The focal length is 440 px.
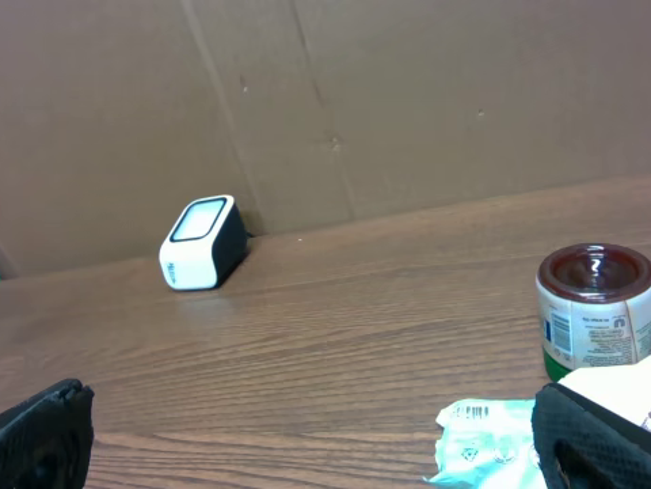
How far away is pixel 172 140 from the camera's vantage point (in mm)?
671

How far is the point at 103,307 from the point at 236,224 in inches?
9.06

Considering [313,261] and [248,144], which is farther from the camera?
[248,144]

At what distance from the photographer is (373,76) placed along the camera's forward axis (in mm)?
556

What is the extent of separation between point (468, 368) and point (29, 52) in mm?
756

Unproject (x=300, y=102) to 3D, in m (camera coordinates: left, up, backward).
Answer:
(0.034, 0.192, -0.595)

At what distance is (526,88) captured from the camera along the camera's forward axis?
0.52m

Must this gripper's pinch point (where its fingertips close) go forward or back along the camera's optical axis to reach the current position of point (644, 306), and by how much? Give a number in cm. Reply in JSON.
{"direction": "forward", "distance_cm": 15.2}

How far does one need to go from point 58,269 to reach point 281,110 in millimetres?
601

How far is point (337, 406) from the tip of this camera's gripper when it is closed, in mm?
264

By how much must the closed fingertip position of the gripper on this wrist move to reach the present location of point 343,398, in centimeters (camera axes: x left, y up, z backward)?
(-1.5, -8.7, -25.2)

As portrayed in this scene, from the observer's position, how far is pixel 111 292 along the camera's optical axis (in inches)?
26.80

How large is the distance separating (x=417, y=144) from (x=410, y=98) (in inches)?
2.38

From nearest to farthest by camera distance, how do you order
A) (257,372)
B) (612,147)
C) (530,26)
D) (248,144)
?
(257,372) → (530,26) → (612,147) → (248,144)

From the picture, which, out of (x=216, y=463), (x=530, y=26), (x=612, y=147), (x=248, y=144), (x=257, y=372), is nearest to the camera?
(x=216, y=463)

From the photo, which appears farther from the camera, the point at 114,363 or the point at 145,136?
the point at 145,136

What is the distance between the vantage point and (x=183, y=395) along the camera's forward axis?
0.41 meters

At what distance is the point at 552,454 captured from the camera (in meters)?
0.09

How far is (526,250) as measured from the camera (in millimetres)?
456

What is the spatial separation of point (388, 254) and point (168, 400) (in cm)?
28.9

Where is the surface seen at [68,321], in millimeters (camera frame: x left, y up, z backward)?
(370, -111, -628)

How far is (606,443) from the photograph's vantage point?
7.1 centimetres

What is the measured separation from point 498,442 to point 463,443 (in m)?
0.02

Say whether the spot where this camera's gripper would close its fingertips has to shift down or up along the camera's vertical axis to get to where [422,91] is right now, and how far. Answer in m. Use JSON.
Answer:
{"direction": "up", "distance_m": 0.226}

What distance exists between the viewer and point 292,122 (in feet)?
2.00

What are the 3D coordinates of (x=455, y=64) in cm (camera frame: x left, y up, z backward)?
(-15.6, 21.6, -52.7)

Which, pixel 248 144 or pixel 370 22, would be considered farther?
pixel 248 144
